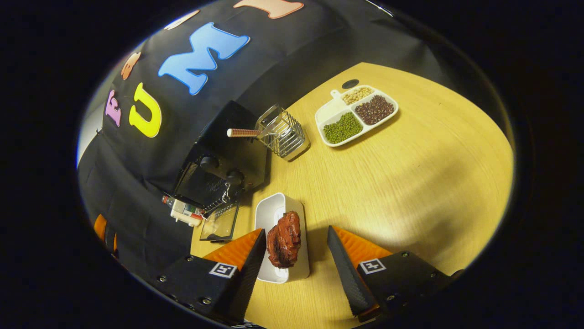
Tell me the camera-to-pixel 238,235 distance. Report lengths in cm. 31.0
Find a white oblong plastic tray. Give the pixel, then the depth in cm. 273,214, 24.6 centimetres
